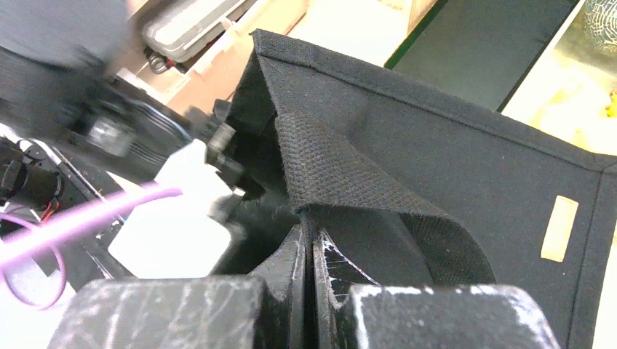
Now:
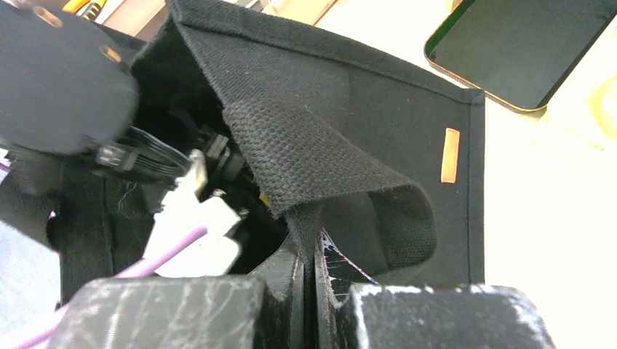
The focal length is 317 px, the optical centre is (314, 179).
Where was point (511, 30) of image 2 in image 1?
[461, 54]
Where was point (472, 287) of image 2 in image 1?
on the gripper
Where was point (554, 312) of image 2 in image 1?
hidden
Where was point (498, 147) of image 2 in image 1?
hidden
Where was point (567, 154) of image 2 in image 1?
hidden
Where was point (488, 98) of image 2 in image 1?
hidden
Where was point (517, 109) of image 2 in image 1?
hidden
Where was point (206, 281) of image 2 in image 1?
on the gripper
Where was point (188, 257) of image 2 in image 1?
hidden
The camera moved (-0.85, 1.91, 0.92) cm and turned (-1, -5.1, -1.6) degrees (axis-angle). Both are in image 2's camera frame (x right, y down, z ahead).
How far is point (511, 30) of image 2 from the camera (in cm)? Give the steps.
In image 1: (461, 54)
Lens distortion: small
Without the rotation = (461, 54) rotated by (1, 5.1, 1.6) degrees = (502, 46)
Parallax in y = 46 - 30 = 16 px
Pixels from centre = 46 - 179 = -133 px
Depth = (focal length * move down - pixels from centre * move ahead) / parallax = (317 * 1.91 - (-133) * 0.92) / 16 = (605.47 - (-122.36)) / 16 = 727.83 / 16 = 45.5 cm
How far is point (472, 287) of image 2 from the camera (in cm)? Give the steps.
In image 1: it moves with the camera, so can't triangulate
Depth by eye ≈ 3.4 cm
